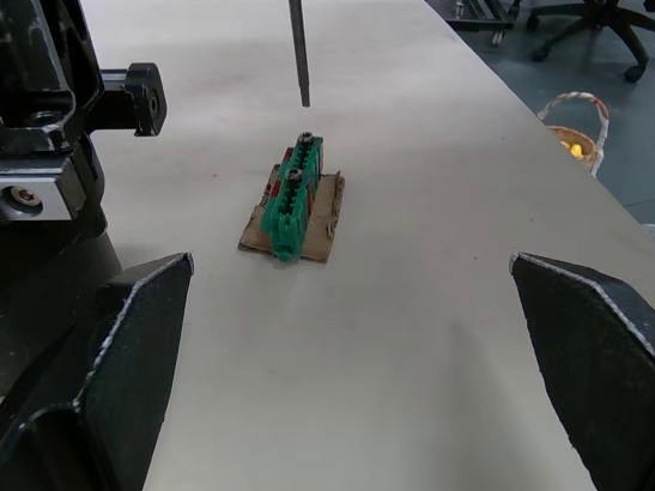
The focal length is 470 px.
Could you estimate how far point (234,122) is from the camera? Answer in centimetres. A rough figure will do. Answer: approximately 20 centimetres
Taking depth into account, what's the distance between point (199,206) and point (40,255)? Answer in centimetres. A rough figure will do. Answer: approximately 8 centimetres
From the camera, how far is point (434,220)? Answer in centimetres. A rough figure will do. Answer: approximately 15 centimetres
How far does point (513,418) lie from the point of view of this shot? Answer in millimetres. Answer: approximately 109 millimetres
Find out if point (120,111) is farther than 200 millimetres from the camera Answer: no
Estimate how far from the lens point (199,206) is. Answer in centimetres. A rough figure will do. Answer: approximately 16 centimetres
